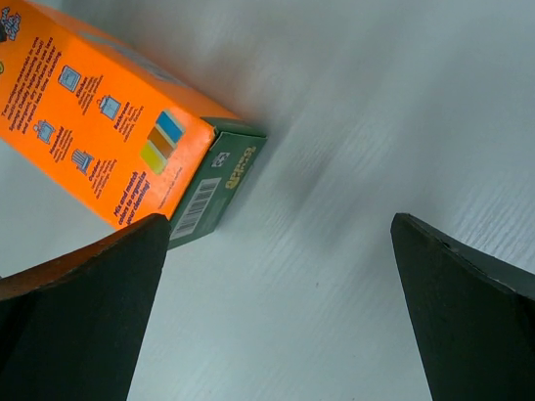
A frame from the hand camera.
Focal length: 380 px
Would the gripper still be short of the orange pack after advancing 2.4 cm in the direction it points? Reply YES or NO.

YES

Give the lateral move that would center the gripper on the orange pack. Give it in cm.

left 6.7

